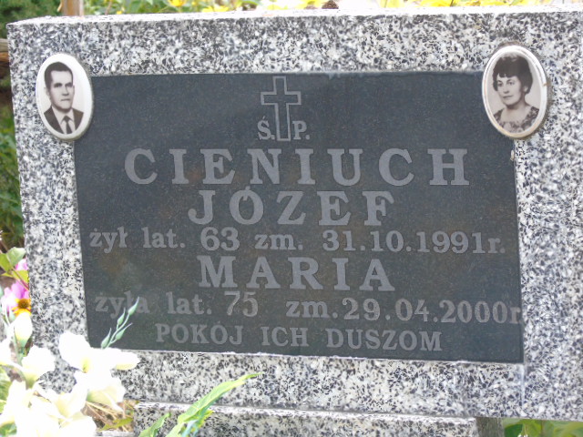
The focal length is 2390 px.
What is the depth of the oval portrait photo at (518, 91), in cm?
292.1
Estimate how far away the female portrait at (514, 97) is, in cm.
292.1
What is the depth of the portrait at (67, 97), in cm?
315.0
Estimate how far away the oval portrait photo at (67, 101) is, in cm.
315.0
